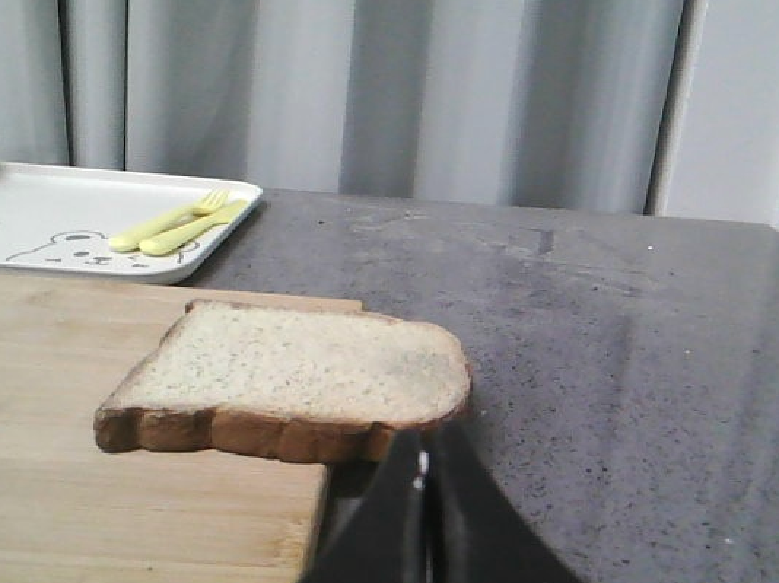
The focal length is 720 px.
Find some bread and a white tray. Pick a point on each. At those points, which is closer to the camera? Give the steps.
Bread: at (288, 385), depth ≈ 29.0 cm
White tray: at (38, 217), depth ≈ 57.2 cm
Comparison: 29.0 < 57.2
Closer: bread
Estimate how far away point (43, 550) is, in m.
0.217
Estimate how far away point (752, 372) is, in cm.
41.1
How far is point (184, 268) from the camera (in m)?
0.464
